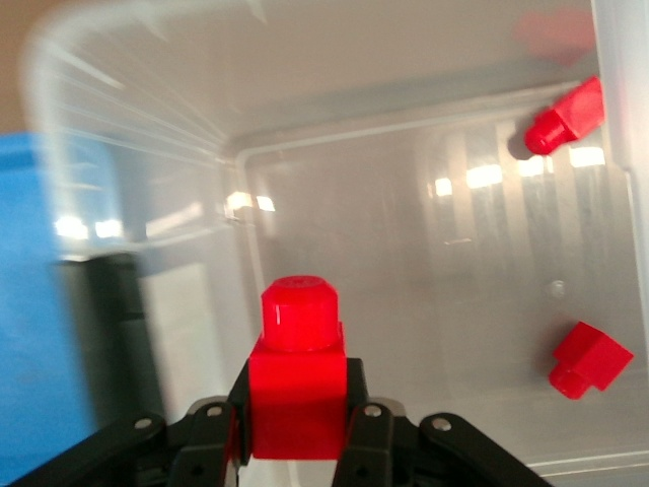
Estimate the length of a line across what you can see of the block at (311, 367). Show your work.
Physical span ≈ 3.0 cm
Opposite edges: (247, 367), (347, 367)
Span in the image = 347 − 247 = 100 px
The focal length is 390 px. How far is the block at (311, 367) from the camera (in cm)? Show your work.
Distance from the camera = focal length × physical span ÷ span in the image = 390 × 3.0 ÷ 100 = 11.7 cm
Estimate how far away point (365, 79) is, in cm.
27.5
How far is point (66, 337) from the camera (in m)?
0.350
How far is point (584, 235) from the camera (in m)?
0.317
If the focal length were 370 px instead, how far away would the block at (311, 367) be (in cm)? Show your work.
Distance from the camera = focal length × physical span ÷ span in the image = 370 × 3.0 ÷ 100 = 11.1 cm
